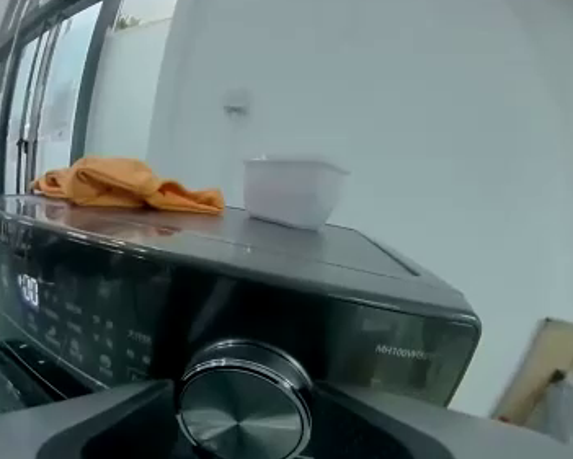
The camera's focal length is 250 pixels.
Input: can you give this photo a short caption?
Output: gripper at a washing machine knob
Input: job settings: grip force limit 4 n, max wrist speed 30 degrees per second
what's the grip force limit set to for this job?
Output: the grip force limit is set to 4 n.
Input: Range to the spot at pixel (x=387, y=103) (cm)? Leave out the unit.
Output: 76.9
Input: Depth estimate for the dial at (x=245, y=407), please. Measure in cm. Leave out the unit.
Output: 9.4
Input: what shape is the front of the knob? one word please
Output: round
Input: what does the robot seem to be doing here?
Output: it looks like it's reaching for or turning the knob on a washing machine.
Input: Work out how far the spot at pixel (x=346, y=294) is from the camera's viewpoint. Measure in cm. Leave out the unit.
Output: 10.0
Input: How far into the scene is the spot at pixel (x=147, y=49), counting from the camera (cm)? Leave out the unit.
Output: 121.7
